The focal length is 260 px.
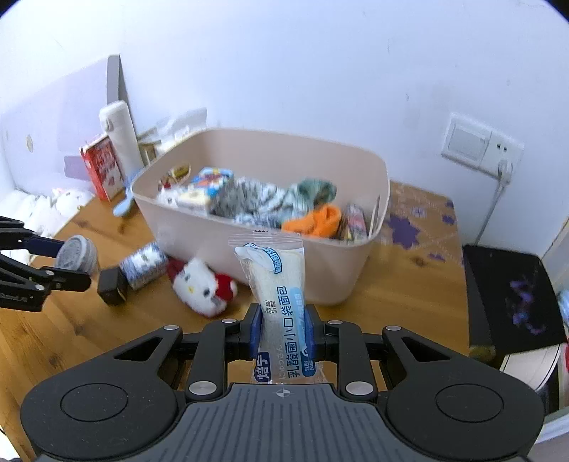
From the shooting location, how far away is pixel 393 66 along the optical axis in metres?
0.405

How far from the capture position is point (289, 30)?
38.7cm

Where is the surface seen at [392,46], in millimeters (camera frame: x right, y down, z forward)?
(200, -389, 376)

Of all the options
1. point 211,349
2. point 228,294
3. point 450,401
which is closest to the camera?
point 450,401

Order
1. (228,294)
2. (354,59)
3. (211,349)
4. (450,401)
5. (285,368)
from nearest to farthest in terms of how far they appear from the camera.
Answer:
(450,401) < (211,349) < (285,368) < (228,294) < (354,59)

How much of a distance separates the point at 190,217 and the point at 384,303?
0.772 feet

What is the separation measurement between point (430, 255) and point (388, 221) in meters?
0.089

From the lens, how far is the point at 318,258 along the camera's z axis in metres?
0.230

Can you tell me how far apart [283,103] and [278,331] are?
1.710 feet

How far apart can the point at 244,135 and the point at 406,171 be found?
0.333m

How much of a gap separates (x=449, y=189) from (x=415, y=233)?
0.188m

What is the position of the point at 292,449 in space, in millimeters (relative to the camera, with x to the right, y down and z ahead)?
(0, 37, 38)

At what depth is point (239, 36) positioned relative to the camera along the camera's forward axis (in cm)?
40.2

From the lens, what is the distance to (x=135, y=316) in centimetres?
27.7

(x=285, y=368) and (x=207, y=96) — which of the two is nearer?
(x=285, y=368)

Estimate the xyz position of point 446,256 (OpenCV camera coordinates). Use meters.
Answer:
(0.235, 0.015, 0.349)

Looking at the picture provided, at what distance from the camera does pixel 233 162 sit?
41.7 cm

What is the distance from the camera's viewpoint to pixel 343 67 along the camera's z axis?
1.414 ft

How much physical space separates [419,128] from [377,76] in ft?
0.440

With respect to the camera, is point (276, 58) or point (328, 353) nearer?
point (328, 353)

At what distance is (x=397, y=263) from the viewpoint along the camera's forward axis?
0.337 metres

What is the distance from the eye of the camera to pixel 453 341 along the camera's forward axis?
247 mm
